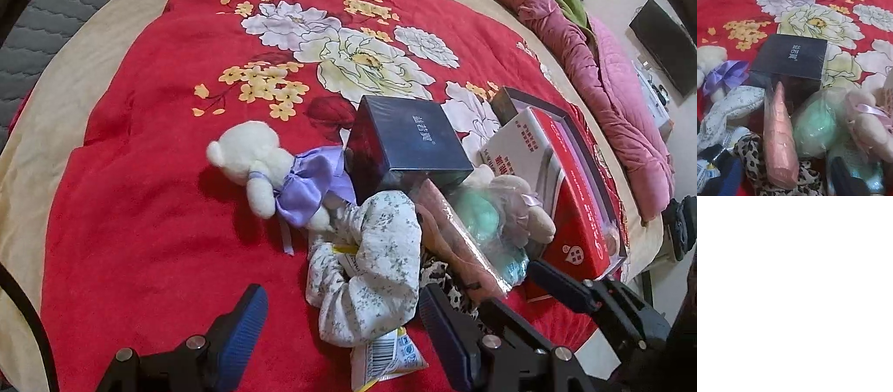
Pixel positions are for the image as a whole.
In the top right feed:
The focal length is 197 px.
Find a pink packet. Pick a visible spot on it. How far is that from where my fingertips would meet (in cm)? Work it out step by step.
Where the fingertips would meet: at (789, 163), depth ≈ 12.9 cm
Pink packet: at (780, 134), depth ≈ 14.8 cm
Ahead = object depth - fingertip depth = 14.8 - 12.9 = 1.9 cm
Right of the fingertips ≈ -0.6 cm
Down from the fingertips ≈ -1.8 cm
Total distance = √(ahead² + right² + down²) = √(1.9² + (-0.6)² + (-1.8)²) = 2.7 cm
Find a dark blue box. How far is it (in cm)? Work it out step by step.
Position in the image: (791, 60)
Edges: (750, 67), (821, 78)
Apparent span = √((821 - 750)² + (78 - 67)²) = 72 px
Actual span ≈ 7.1 cm
Distance from the camera = focal length · actual span / apparent span = 197 · 7.1 / 72 = 19.4 cm
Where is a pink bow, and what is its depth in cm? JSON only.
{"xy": [868, 109], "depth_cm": 14.3}
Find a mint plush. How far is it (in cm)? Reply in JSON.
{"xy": [817, 124], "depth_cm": 16.3}
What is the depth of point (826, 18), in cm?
34.2
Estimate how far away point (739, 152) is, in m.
0.156
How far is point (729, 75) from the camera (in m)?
0.219
